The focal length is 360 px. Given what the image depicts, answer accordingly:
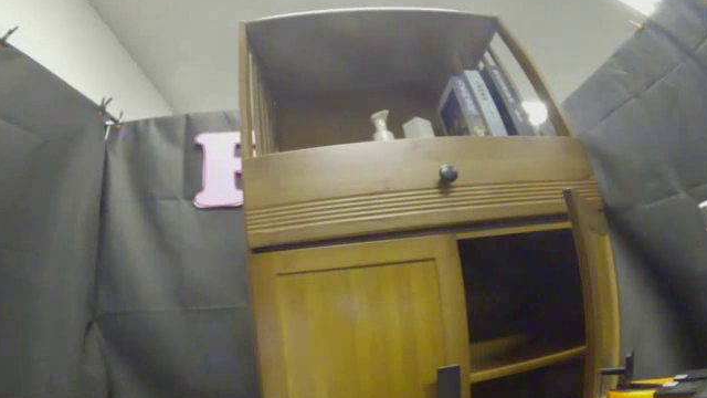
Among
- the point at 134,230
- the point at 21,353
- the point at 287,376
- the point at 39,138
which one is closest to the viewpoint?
the point at 287,376

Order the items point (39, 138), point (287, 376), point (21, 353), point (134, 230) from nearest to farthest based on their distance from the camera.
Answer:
point (287, 376) < point (21, 353) < point (39, 138) < point (134, 230)

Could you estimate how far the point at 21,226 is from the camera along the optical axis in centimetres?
62.6

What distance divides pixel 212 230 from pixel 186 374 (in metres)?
0.588

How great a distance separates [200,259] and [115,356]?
0.525 meters

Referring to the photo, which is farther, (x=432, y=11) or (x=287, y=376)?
(x=432, y=11)

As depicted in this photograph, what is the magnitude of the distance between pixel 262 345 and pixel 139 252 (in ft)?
3.331

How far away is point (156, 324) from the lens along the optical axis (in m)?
0.991

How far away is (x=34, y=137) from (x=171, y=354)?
0.948 m

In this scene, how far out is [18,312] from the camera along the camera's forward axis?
0.521 m

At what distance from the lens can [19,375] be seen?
43.6cm

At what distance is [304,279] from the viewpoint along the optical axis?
13.82 inches

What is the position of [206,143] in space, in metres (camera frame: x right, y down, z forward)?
(-0.591, -0.282, 1.357)

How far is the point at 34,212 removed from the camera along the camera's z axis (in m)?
0.692

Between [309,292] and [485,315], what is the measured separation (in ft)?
1.575

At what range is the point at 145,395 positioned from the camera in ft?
2.902

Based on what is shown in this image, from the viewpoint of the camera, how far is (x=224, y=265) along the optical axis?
1126 mm

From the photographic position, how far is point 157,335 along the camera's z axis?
0.976 meters

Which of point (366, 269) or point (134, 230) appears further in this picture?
point (134, 230)

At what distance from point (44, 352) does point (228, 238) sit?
0.752 meters

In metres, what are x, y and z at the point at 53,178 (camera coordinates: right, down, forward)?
(-0.908, -0.129, 0.809)

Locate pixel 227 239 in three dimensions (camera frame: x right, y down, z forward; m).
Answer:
(-0.442, 0.153, 1.174)

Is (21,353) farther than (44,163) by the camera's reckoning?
No
